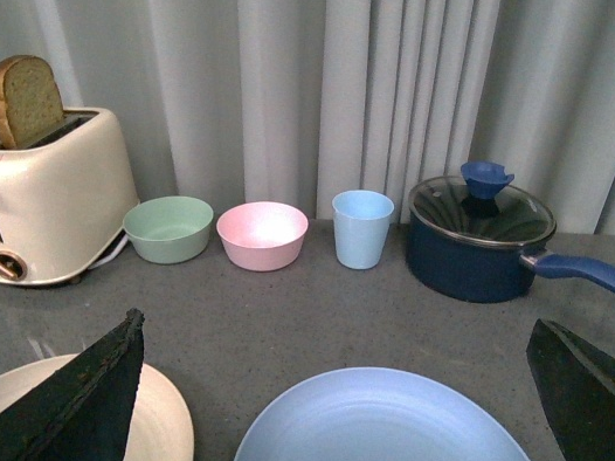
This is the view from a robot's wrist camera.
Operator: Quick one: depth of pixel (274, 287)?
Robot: 554 millimetres from the camera.
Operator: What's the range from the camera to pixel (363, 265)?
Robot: It's 583 millimetres away.
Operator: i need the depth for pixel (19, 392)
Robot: The depth is 388 millimetres.
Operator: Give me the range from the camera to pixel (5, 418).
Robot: 66 millimetres or so.
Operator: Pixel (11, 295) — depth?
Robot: I'd say 527 millimetres.
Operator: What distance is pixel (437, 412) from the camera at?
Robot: Roughly 393 millimetres from the viewpoint.
